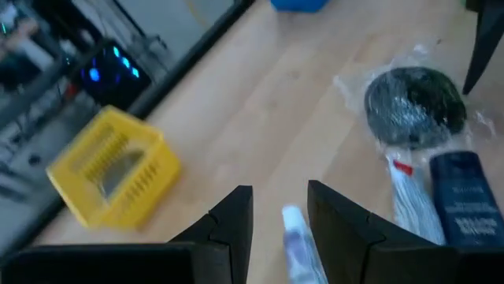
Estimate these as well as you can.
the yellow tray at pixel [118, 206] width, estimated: 0.114 m
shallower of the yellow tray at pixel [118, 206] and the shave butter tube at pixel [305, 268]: The shave butter tube
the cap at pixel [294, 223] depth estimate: 0.197 m
